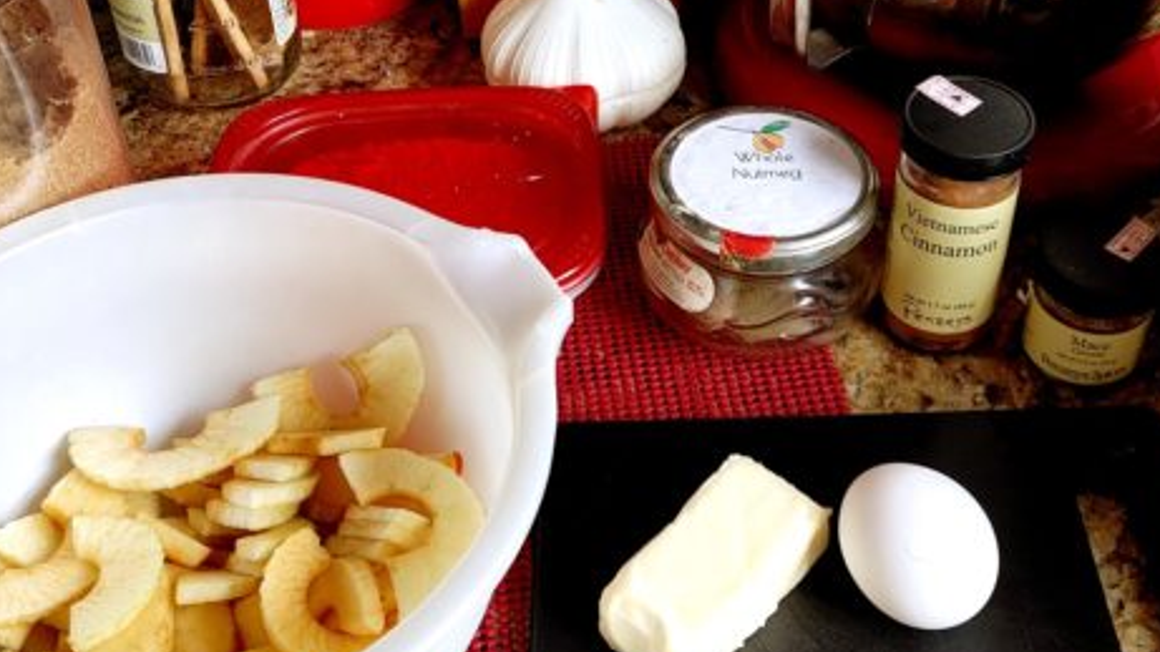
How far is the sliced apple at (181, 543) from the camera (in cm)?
57.5
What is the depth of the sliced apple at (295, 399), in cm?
62.8
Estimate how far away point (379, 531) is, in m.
0.55
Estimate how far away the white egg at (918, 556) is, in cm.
58.1
